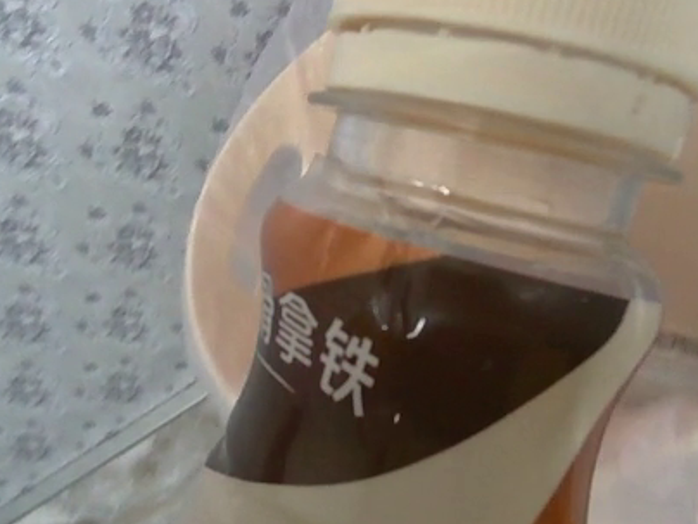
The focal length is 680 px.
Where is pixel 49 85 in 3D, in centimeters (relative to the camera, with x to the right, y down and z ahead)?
(-19.5, -11.5, 43.2)

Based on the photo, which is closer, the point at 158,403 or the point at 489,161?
the point at 489,161

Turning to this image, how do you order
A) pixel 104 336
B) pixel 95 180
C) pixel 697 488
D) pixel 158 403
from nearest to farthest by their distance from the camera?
pixel 697 488 < pixel 95 180 < pixel 104 336 < pixel 158 403

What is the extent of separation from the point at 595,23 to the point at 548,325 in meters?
0.031

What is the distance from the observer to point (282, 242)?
0.072 metres

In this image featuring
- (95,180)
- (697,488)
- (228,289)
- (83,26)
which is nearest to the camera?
(697,488)

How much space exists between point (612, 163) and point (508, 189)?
0.038 feet

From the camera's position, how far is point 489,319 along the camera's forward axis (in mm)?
63

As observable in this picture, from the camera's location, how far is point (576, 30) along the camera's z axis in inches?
2.74

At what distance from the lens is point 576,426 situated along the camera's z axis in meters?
0.065

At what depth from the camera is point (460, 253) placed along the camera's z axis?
0.066m

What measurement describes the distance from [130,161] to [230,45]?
0.111m

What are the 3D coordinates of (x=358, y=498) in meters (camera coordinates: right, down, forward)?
(0.001, 0.022, 0.062)

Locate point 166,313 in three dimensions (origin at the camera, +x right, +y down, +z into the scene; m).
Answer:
(-0.166, 0.047, 0.601)

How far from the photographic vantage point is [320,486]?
0.206ft

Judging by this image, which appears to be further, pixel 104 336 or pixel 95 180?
pixel 104 336

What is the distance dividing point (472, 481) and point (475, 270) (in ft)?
0.064

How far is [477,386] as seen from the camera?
62 millimetres

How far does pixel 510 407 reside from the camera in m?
0.063

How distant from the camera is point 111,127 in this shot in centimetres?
46.7

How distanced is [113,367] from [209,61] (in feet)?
1.009

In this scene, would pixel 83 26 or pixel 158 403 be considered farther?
pixel 158 403

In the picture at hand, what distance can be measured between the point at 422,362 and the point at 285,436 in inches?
0.61
